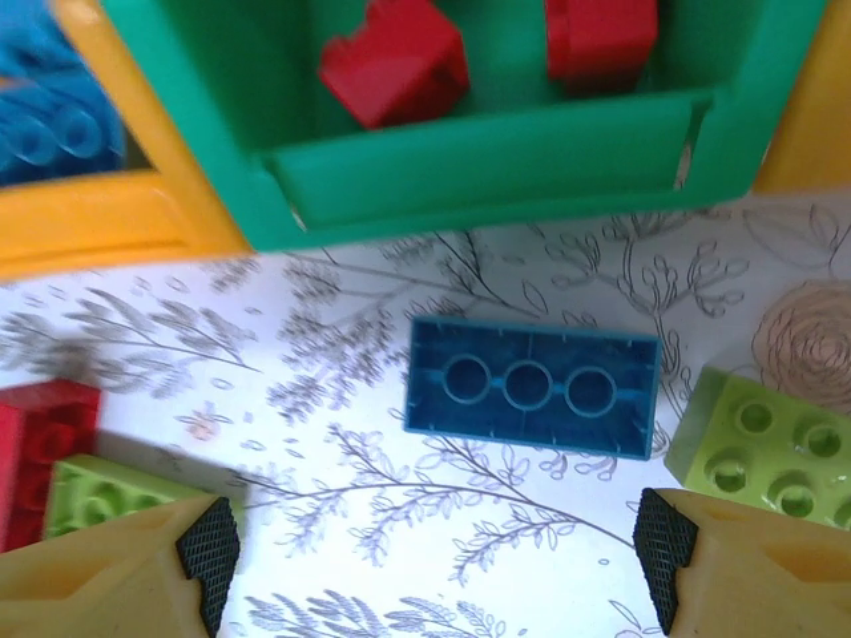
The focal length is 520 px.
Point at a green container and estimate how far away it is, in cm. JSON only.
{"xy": [521, 153], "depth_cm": 11.3}
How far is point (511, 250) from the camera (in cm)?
15.6
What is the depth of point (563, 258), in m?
0.153
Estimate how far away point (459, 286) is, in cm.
15.9
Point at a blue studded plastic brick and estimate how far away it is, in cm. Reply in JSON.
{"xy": [536, 386], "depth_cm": 13.6}
